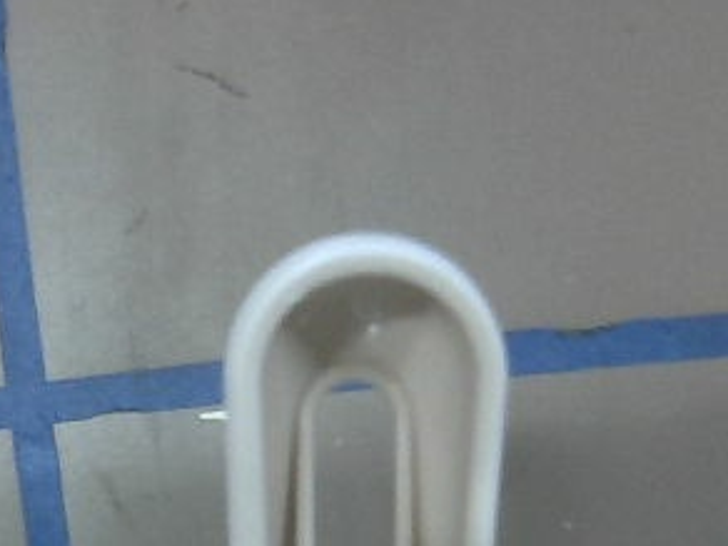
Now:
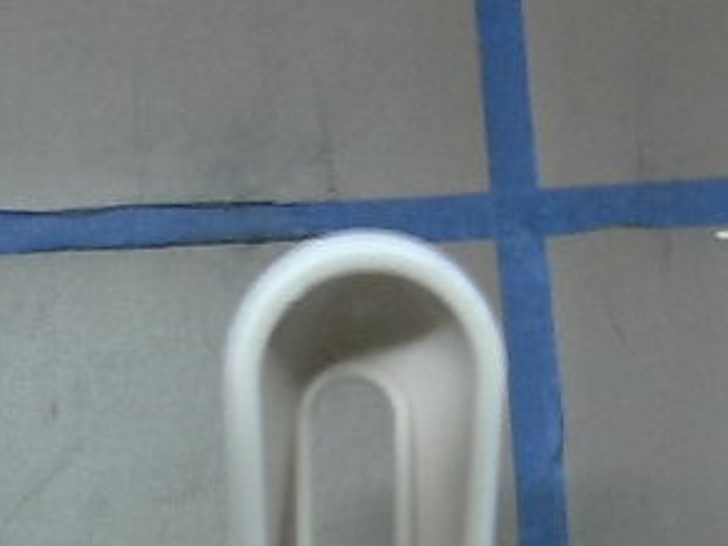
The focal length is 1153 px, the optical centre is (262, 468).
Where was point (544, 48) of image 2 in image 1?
[46, 250]
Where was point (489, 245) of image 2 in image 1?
[7, 435]
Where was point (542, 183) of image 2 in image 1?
[49, 375]
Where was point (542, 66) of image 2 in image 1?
[45, 267]
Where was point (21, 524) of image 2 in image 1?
out of view
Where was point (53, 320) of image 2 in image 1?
out of view
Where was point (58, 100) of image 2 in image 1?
out of view
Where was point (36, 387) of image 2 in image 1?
out of view
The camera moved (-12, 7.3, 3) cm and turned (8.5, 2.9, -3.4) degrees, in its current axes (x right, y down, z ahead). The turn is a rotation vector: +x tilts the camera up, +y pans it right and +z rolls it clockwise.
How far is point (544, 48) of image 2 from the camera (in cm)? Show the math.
In image 1: (46, 250)
Lens distortion: small
With the camera's turn undone = (46, 250) rotated by (-8.5, -2.9, 3.4) degrees = (-2, 408)
Disparity in x = -2 - 544 = -546 px
Pixels from centre = -2 - 262 = -264 px
Depth = (focal length · move right - pixels from centre · move ahead) / disparity = (1153 · (-12) - (-264) · 3) / (-546) = (-13836 - (-792)) / (-546) = -13044 / (-546) = 23.9 cm
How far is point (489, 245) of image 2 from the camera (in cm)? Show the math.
In image 1: (7, 435)
Lens distortion: small
With the camera's turn undone = (7, 435) rotated by (-8.5, -2.9, 3.4) degrees = (-59, 590)
Disparity in x = -59 - 489 = -548 px
Pixels from centre = -59 - 262 = -321 px
Depth = (focal length · move right - pixels from centre · move ahead) / disparity = (1153 · (-12) - (-321) · 3) / (-548) = (-13836 - (-963)) / (-548) = -12873 / (-548) = 23.5 cm
